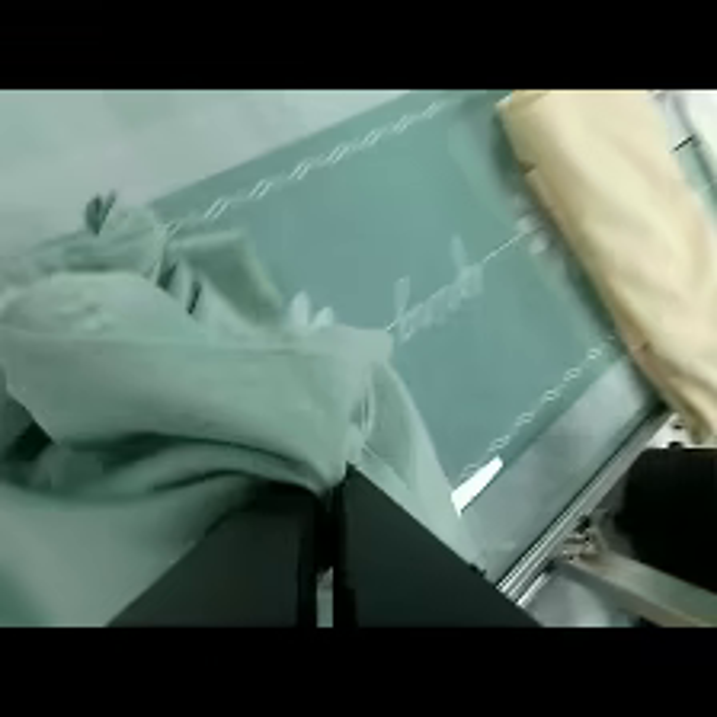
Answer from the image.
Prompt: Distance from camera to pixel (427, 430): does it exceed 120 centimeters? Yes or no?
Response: No.

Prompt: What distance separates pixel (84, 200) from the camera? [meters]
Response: 0.408 meters.

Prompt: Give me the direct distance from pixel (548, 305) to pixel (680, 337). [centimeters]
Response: 14.5 centimeters.

